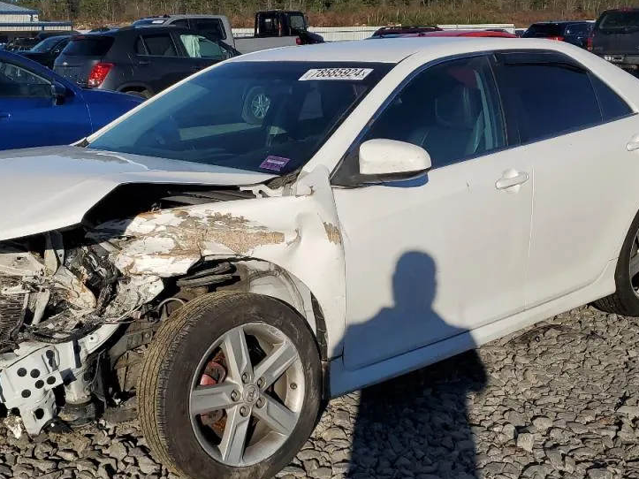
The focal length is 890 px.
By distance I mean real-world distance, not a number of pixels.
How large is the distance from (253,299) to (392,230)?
74 centimetres

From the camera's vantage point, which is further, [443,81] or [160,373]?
[443,81]

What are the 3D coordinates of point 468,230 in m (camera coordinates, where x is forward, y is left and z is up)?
(4.08, -0.68, 0.04)

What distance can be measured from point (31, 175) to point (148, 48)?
11.5m

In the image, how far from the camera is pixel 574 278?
479cm

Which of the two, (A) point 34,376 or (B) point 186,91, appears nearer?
(A) point 34,376

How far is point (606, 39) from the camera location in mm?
22534

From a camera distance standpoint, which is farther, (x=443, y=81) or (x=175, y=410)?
(x=443, y=81)

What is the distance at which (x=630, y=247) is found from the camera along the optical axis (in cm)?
511

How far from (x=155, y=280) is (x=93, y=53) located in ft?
39.2

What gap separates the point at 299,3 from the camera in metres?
69.6

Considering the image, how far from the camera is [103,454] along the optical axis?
151 inches

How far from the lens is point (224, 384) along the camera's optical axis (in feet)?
11.1

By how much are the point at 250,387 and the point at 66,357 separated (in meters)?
0.71

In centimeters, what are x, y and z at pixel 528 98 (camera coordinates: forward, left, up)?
(464, -108, 73)

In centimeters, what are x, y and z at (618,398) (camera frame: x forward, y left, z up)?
(440, -147, -78)

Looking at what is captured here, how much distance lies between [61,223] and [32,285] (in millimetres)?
403

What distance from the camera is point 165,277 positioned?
129 inches

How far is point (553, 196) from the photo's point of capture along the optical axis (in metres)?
4.51

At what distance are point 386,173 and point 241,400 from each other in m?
1.08

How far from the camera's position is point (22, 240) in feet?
11.6
